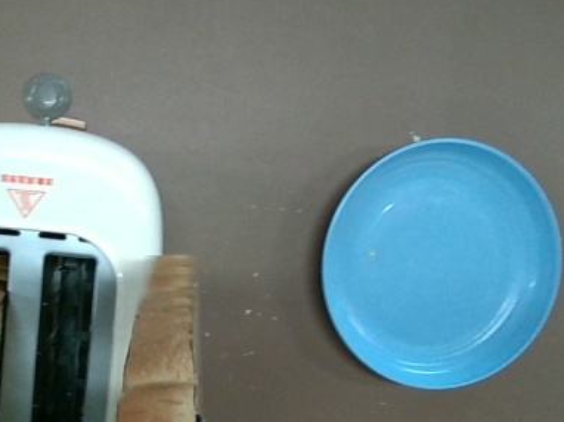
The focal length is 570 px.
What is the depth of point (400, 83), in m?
0.454
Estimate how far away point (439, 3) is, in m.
0.453
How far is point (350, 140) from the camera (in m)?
0.453
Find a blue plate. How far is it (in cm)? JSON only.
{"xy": [440, 269], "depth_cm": 46.3}
